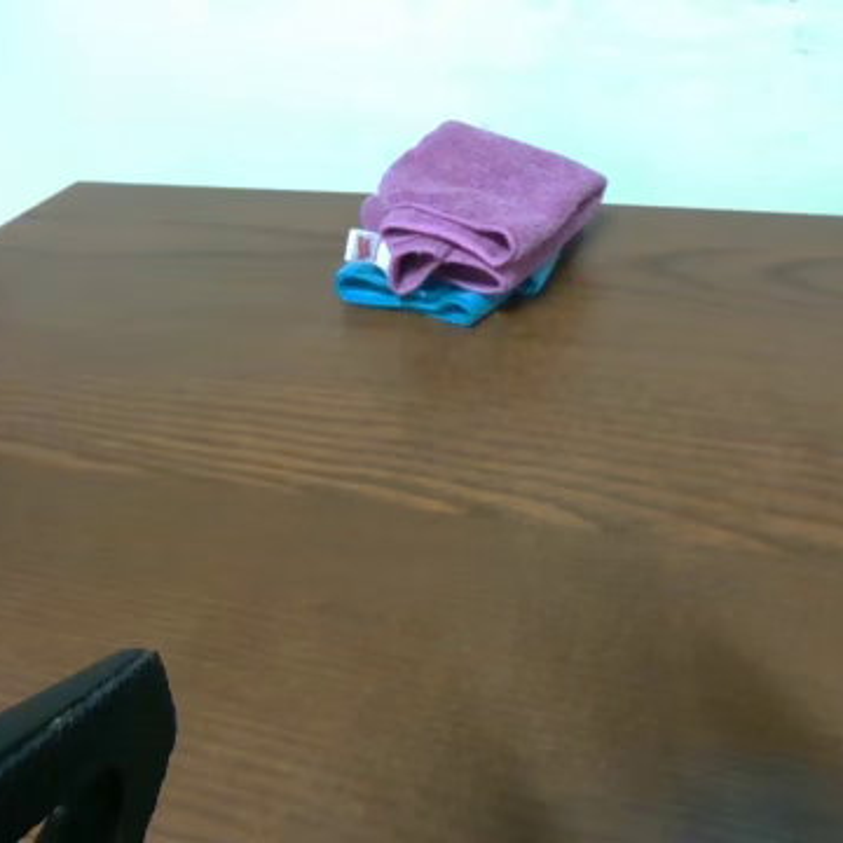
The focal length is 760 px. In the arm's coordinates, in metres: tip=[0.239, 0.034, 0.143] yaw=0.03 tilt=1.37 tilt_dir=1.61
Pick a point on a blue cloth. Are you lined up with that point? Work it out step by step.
Blue cloth: at (448, 303)
Where the gripper would land, going straight down: below the image
Error right in the image ≈ -0.043 m
Error up in the image ≈ 0.355 m
Image right, in the arm's axes = (cos(yaw), sin(yaw)) = (cos(0.03), sin(0.03)) = (1.000, 0.030)
Image up, in the arm's axes = (-sin(yaw), cos(yaw)) = (-0.030, 1.000)
Move = error right × image right + error up × image up = -0.043 × (1.000, 0.030) + 0.355 × (-0.030, 1.000) = (-0.054, 0.354) m
New position = tip + move = (0.239, 0.034) + (-0.054, 0.354) = (0.185, 0.388) m
Distance to move = √((-0.054)² + 0.354²) = 0.358 m
Lined up (within 0.02 m)? 0.358 ≥ 0.02, so no
